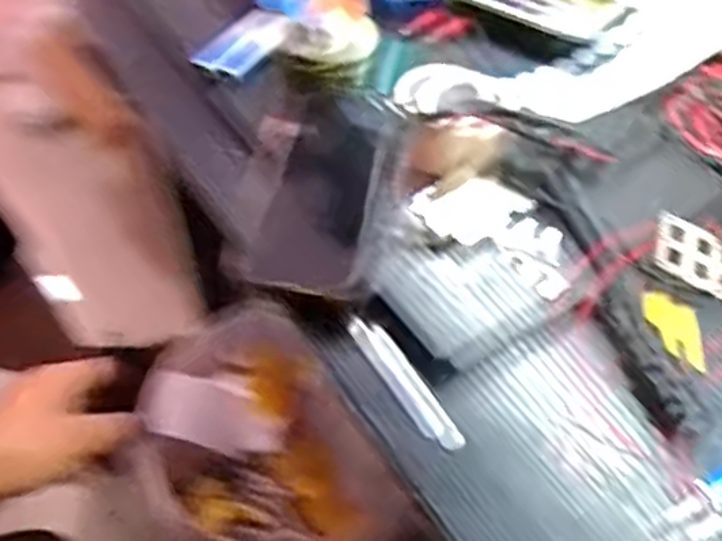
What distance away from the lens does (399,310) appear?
45.3 centimetres

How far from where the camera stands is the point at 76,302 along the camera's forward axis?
1.39 metres

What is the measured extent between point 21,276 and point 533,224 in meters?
0.60

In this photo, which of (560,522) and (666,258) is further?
(666,258)

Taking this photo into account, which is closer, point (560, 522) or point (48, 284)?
point (560, 522)

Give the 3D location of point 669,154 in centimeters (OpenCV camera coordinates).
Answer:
(20.3, -7.6, 53.0)

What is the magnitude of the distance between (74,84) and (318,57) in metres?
1.24

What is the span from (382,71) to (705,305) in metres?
0.28

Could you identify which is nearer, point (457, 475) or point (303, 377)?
point (457, 475)

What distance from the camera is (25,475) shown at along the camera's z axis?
535 mm

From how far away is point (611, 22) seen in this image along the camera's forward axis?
0.60 meters

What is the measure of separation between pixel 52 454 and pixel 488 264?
0.31m

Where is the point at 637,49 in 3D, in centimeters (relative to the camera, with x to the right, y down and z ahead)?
(20.5, -16.4, 59.9)

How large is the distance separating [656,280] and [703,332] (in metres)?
0.04

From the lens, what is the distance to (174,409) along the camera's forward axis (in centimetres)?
86.8

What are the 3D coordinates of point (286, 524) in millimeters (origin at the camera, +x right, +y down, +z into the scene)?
(-72, 244, 793)

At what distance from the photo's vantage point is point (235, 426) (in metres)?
0.85

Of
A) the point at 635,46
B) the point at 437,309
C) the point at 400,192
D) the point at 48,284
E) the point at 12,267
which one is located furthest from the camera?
the point at 48,284

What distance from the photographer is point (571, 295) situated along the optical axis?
0.46 meters

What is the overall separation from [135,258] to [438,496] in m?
1.16

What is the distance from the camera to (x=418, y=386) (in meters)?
0.44

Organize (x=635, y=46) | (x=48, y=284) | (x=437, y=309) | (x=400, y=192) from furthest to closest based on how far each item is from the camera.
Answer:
(x=48, y=284) → (x=635, y=46) → (x=400, y=192) → (x=437, y=309)

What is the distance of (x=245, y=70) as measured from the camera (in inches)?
23.45
